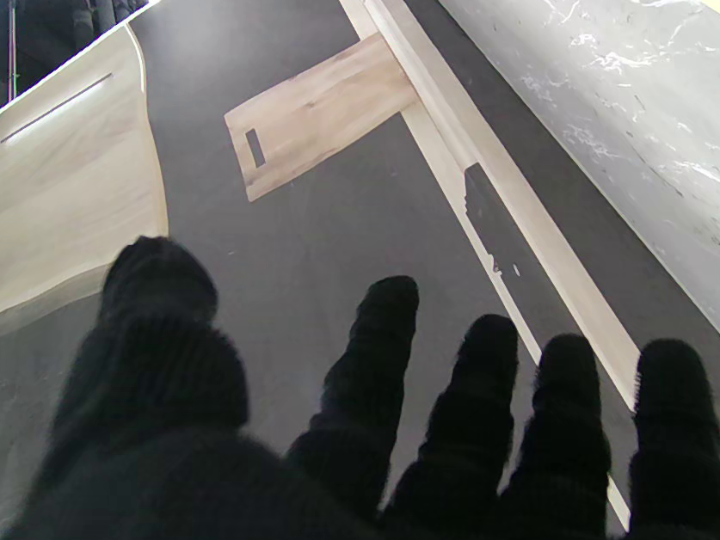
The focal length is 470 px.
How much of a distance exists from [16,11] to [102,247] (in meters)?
2.74

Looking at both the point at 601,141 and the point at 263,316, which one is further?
the point at 263,316

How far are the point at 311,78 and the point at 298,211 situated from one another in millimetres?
244

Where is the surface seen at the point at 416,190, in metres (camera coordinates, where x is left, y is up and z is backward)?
(-0.078, 0.107, -0.625)

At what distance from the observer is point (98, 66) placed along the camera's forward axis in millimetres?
991

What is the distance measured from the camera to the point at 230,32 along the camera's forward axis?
2.903 ft

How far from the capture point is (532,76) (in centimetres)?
44.4

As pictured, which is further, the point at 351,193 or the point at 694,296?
the point at 351,193

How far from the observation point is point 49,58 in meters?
2.72

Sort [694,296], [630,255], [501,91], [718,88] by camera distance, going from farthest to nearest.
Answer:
[501,91] → [630,255] → [694,296] → [718,88]

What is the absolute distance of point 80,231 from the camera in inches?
32.59

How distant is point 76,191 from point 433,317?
2.306 ft

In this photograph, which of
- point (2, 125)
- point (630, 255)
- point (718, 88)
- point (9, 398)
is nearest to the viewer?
point (718, 88)

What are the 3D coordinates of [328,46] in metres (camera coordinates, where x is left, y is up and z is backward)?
(0.051, 0.373, -0.781)

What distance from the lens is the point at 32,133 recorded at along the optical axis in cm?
98.3

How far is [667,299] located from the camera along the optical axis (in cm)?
42.7

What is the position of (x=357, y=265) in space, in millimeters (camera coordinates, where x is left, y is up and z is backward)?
(1, 7, -619)

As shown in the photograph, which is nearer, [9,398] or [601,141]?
[601,141]

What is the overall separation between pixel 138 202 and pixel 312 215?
329 mm

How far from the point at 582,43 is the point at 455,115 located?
0.31m

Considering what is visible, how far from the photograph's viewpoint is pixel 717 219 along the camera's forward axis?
0.29 meters

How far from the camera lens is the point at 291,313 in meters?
0.63
